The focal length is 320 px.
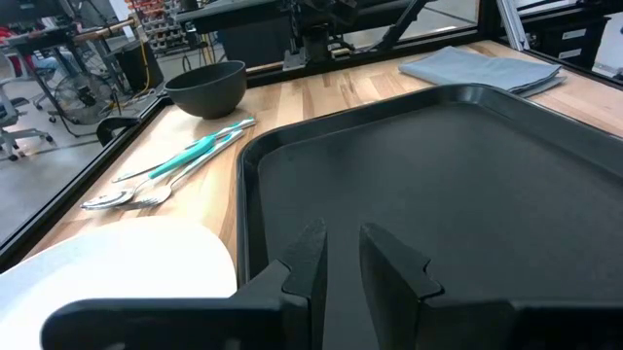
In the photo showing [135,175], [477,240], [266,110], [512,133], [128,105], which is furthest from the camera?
[128,105]

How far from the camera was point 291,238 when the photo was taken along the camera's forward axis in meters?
0.303

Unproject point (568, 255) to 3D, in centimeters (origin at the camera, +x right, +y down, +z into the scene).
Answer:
(19.4, 5.9, 23.8)

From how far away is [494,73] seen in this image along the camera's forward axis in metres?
0.483

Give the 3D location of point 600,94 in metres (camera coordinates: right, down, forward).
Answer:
(0.364, -0.106, 0.397)

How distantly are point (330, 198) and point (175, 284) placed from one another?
171 millimetres

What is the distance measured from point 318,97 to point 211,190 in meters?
0.279

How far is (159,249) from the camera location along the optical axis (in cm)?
32.5

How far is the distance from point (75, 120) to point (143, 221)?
12.833ft

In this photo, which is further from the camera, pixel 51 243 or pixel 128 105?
pixel 128 105

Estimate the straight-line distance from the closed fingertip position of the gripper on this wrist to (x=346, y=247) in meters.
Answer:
0.181

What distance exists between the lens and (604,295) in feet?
0.689

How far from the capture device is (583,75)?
0.448 metres

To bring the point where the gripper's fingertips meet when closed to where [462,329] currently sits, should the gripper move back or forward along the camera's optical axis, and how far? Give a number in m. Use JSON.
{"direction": "back", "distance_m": 0.065}

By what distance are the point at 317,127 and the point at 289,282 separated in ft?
1.298

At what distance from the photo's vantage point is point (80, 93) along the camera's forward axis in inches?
131.01

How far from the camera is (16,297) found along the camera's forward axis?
0.293 metres

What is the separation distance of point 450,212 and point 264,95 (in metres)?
0.459

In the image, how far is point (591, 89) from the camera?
41.1cm

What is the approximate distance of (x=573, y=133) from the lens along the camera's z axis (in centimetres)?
31.4

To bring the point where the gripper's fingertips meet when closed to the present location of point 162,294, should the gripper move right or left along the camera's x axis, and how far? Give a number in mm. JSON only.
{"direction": "left", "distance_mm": 144}

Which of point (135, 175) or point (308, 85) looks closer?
point (135, 175)

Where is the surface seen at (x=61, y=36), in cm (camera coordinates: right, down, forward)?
(-261.1, -146.2, 322.4)

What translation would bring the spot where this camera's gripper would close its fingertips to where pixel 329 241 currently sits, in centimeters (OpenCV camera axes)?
(0.4, 4.0, 18.3)

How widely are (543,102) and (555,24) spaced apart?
14.94 inches

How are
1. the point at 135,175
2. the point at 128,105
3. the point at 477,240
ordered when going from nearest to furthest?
1. the point at 477,240
2. the point at 135,175
3. the point at 128,105

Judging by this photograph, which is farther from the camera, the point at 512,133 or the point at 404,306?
the point at 512,133
